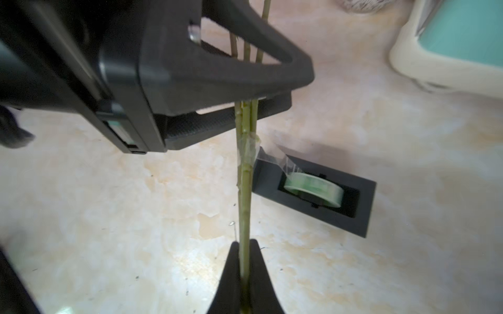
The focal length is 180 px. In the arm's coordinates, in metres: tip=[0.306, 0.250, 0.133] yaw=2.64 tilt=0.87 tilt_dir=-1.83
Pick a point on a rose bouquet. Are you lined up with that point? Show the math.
Rose bouquet: pixel (244, 195)
Going straight down, the gripper lands at: (273, 237)
Offset right in the image ≈ 0.006 m (measured in the arm's xy plane; from this camera angle, the point appears left of the landing spot)
Offset up in the image ≈ 0.024 m
Image right, in the arm's axes = (cos(yaw), sin(yaw)) = (cos(2.64), sin(2.64)) = (-0.877, 0.481)
Image up, in the arm's axes = (-sin(yaw), cos(yaw)) = (-0.481, -0.877)
Move = offset right × image right + offset up × image up = 0.006 × (-0.877, 0.481) + 0.024 × (-0.481, -0.877) = (-0.017, -0.018) m
Goal = tip + move = (0.306, 0.250) + (-0.017, -0.018) = (0.289, 0.232) m
Distance to move = √((-0.017)² + (-0.018)²) = 0.025 m
Lined up (within 0.02 m)? 0.025 ≥ 0.02, so no
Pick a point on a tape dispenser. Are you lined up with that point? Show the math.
Tape dispenser: pixel (363, 206)
Going straight down, the gripper lands at: (273, 237)
Offset right in the image ≈ 0.080 m
Offset up in the image ≈ 0.025 m
Image right, in the arm's axes = (cos(yaw), sin(yaw)) = (cos(2.64), sin(2.64)) = (-0.877, 0.481)
Image up, in the arm's axes = (-sin(yaw), cos(yaw)) = (-0.481, -0.877)
Move = offset right × image right + offset up × image up = 0.080 × (-0.877, 0.481) + 0.025 × (-0.481, -0.877) = (-0.082, 0.017) m
Goal = tip + move = (0.306, 0.250) + (-0.082, 0.017) = (0.224, 0.267) m
Distance to move = √((-0.082)² + 0.017²) = 0.084 m
Lined up (within 0.02 m)? 0.084 ≥ 0.02, so no
